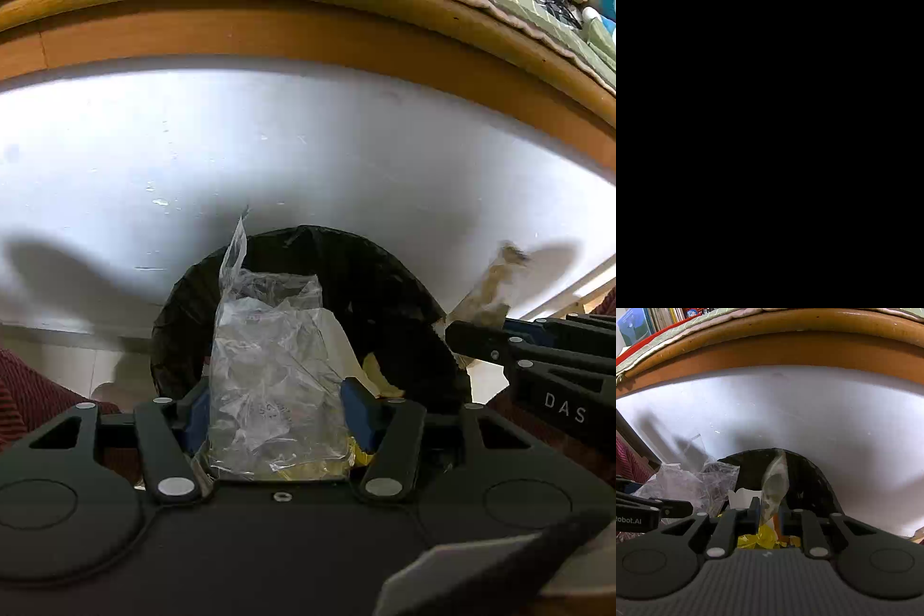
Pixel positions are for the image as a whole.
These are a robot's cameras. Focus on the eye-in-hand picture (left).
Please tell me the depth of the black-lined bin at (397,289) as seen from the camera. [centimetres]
37.8 cm

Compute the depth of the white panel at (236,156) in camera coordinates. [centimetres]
26.6 cm

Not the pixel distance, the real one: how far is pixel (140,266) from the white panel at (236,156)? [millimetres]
207 mm

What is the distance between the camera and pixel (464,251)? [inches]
15.9 in

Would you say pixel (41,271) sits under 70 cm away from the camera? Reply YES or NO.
YES

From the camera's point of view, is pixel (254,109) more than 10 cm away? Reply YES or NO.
YES

